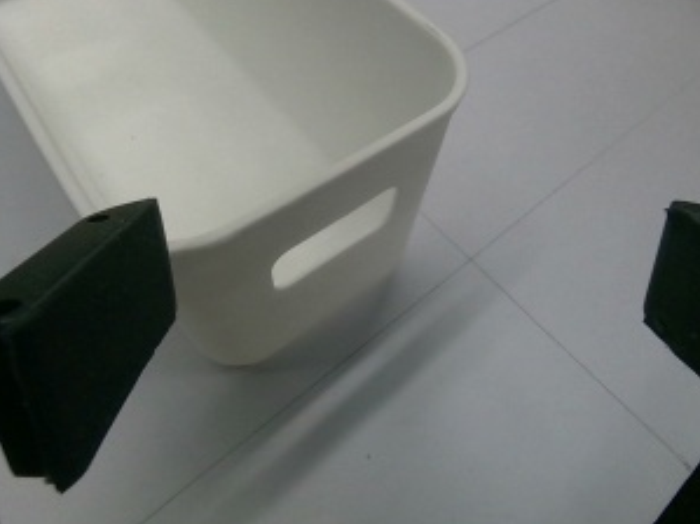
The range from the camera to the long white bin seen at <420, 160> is 5.2 in.
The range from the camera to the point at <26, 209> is 8.5 in.
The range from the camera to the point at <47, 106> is 9.5 in.
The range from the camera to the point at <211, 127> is 9.4 in.
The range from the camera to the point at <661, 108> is 10.0 in.
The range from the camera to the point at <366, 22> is 6.0 in.
